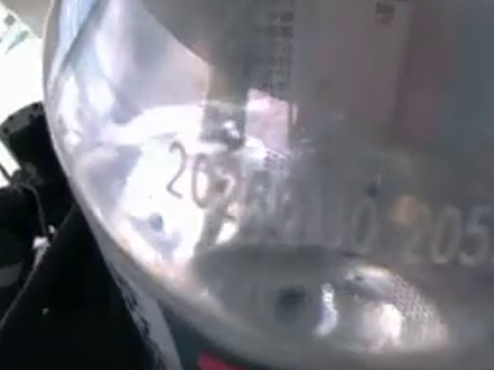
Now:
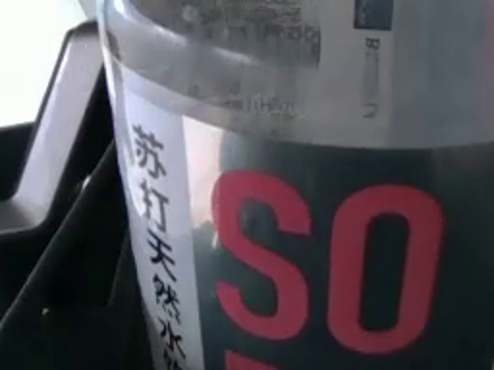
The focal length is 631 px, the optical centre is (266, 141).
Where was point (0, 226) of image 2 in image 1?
out of view
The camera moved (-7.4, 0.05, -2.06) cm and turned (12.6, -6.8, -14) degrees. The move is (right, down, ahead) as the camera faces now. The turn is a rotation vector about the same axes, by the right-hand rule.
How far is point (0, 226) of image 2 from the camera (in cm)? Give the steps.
Same point in image 1: out of view, so can't triangulate
Estimated depth: about 23.9 cm
